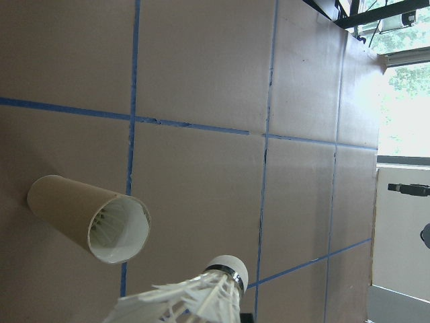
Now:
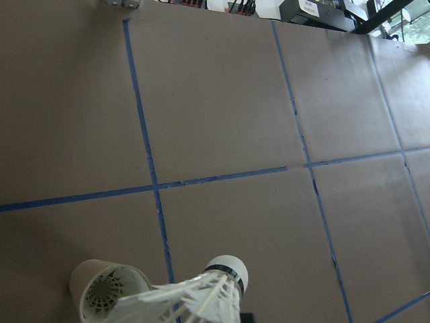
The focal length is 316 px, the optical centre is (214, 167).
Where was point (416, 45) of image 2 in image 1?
[378, 55]
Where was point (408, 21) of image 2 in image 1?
[379, 30]
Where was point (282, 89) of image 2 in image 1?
[266, 57]
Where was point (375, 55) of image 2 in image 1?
[345, 52]
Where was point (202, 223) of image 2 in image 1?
[166, 164]
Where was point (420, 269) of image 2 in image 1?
[316, 241]
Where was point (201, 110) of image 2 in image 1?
[193, 53]
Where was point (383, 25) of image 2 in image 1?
[359, 26]
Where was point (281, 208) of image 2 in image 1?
[234, 168]
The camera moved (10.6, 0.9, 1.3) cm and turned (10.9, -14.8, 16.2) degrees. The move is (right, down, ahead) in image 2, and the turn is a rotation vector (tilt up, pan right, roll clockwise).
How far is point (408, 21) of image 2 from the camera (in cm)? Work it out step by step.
In image 1: (379, 30)
Lens distortion: small
Without the rotation = (379, 30) rotated by (-10.9, 14.8, -16.2) degrees = (436, 25)
Shift in x = 436 − 408 = 28 px
Pixels from centre = 436 − 214 = 222 px
Depth = (focal length × move right − pixels from centre × move ahead) ÷ shift = (316 × 10.6 − 222 × 1.3) ÷ 28 = (3349.6 − 288.6) ÷ 28 = 3061 ÷ 28 = 109.3 cm
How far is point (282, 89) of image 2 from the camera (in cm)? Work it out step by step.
In image 1: (266, 57)
Lens distortion: small
Without the rotation = (266, 57) rotated by (-10.9, 14.8, -16.2) degrees = (323, 94)
Shift in x = 323 − 282 = 41 px
Pixels from centre = 323 − 214 = 109 px
Depth = (focal length × move right − pixels from centre × move ahead) ÷ shift = (316 × 10.6 − 109 × 1.3) ÷ 41 = (3349.6 − 141.7) ÷ 41 = 3207.9 ÷ 41 = 78.2 cm
